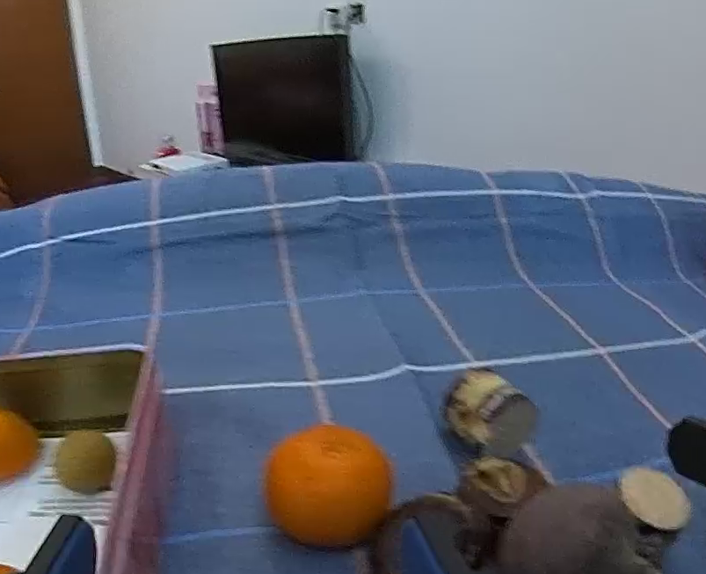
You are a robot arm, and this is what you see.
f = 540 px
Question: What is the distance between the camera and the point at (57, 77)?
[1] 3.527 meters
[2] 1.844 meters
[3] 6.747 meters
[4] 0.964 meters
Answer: 1

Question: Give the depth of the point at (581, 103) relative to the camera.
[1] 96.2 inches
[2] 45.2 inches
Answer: 2

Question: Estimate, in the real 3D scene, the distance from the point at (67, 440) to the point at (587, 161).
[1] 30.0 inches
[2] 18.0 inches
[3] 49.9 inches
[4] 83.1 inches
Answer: 3

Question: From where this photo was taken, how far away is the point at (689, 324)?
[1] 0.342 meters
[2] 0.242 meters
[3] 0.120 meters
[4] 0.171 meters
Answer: 1

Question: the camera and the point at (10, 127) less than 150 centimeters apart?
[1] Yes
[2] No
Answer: 2

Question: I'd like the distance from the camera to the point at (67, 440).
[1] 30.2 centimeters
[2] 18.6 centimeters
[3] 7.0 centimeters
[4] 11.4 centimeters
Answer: 2

